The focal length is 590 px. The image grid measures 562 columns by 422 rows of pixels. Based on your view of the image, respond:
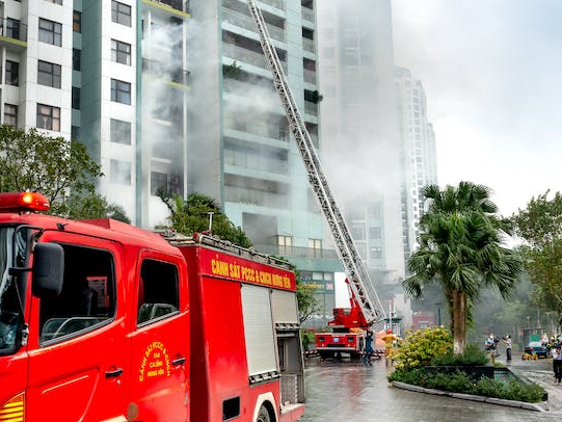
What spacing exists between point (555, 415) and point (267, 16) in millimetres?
44676

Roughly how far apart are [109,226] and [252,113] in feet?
147

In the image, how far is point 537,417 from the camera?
1303 centimetres

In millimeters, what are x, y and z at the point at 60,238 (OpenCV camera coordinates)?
(-1665, 208, 4371)

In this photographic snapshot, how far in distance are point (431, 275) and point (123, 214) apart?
19263 mm

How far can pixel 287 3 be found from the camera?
176 ft

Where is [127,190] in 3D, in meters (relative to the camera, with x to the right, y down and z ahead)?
(-9.57, -1.25, 36.28)

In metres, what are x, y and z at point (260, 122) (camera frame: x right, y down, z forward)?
(-1.81, -7.45, 50.09)

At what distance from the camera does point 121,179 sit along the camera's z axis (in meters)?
36.0

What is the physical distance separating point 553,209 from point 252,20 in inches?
1134

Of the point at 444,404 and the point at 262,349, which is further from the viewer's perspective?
the point at 444,404

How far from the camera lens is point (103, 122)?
1382 inches

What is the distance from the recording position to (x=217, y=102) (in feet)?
151

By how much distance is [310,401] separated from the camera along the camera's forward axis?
14905 mm

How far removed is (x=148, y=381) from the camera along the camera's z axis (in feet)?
16.9

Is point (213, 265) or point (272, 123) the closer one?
point (213, 265)

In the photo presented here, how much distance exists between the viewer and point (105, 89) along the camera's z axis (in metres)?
35.5

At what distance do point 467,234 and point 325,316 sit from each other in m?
28.6

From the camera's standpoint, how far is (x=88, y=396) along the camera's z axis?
4354 millimetres

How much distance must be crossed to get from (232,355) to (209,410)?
2.94ft

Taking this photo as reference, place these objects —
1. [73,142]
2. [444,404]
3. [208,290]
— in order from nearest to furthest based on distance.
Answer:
[208,290]
[444,404]
[73,142]

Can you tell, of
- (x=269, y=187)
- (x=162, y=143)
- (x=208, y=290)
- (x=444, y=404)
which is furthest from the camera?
(x=269, y=187)

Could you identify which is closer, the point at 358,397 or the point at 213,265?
the point at 213,265
